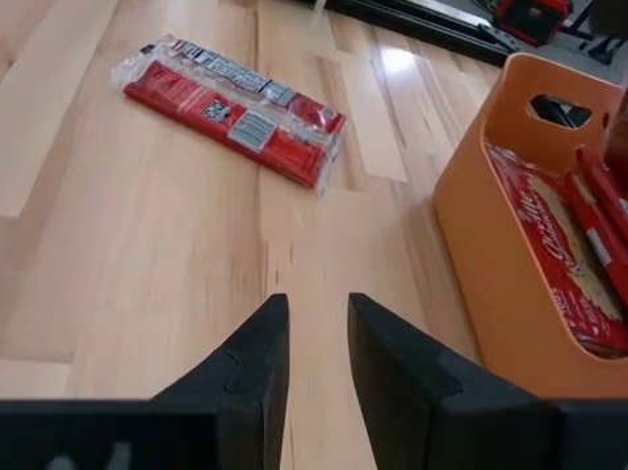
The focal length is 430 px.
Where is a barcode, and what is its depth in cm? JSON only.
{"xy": [251, 133], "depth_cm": 32.2}
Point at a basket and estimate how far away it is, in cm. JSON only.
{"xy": [531, 351], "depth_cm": 22.7}
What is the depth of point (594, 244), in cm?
27.5
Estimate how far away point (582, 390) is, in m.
0.195
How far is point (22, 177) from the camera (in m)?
0.243
